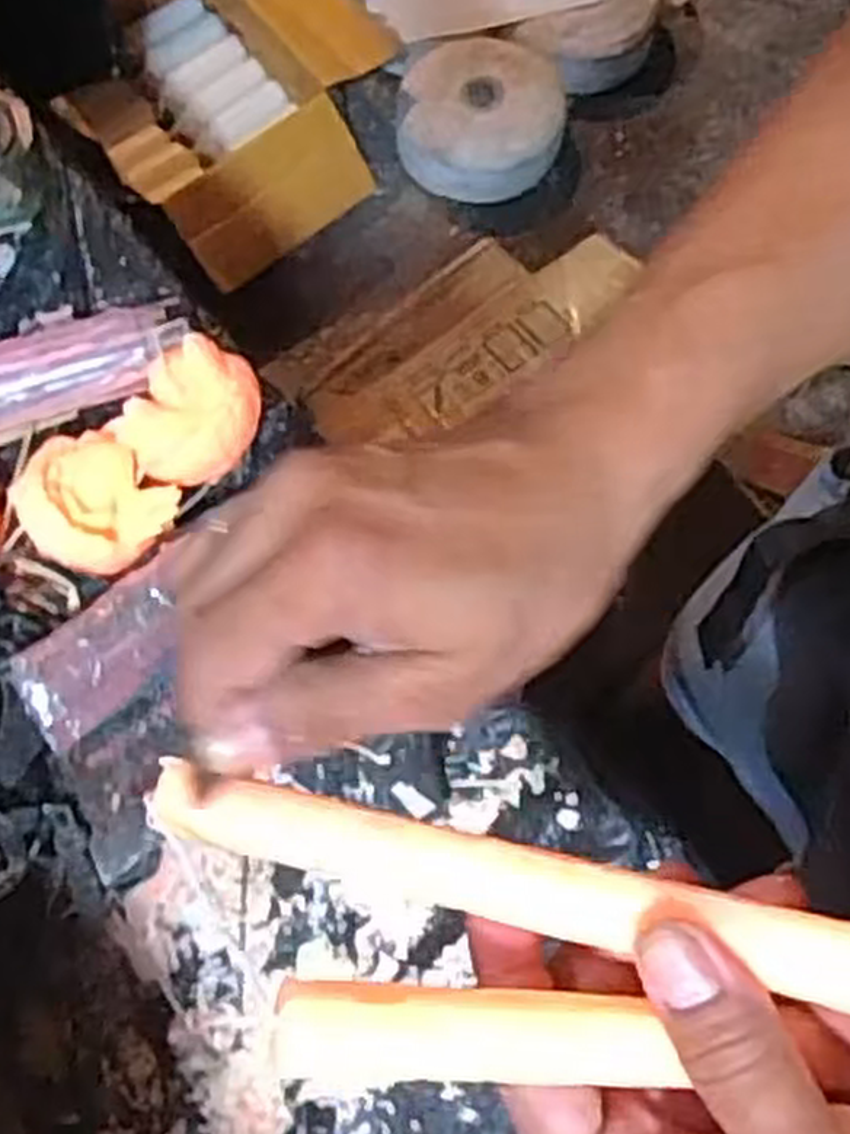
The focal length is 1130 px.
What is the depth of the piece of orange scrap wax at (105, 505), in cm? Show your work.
Endpoints: (29, 459), (148, 553)
Actual size ≈ 7.5 cm
Size in the image = √((148 − 29)² + (553 − 459)²) = 152 px
Depth = focal length × actual size ÷ size in the image = 1130 × 7.5 ÷ 152 = 55.8 cm
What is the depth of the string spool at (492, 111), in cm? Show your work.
Endpoints: (396, 121), (567, 121)
Actual size ≈ 22.5 cm
Size in the image = 567 − 396 = 171 px
Depth = focal length × actual size ÷ size in the image = 1130 × 22.5 ÷ 171 = 148.7 cm
